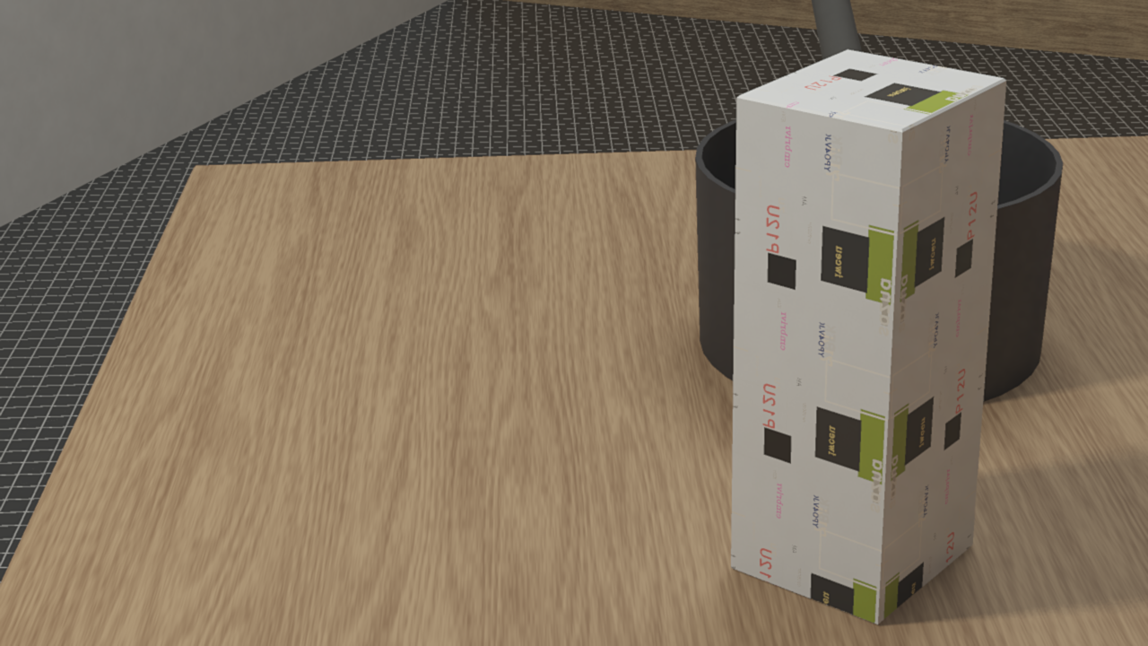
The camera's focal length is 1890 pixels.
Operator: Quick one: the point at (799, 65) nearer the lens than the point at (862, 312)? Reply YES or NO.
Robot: NO
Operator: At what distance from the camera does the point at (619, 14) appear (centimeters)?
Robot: 476.0 cm
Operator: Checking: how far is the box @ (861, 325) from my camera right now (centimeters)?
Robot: 65.5 cm
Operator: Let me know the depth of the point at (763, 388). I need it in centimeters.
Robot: 69.3 cm
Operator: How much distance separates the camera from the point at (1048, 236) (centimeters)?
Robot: 86.0 cm
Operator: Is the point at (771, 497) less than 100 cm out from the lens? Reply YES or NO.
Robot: YES
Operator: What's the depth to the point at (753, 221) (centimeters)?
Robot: 67.1 cm
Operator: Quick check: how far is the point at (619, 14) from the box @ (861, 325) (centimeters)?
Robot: 417.7 cm
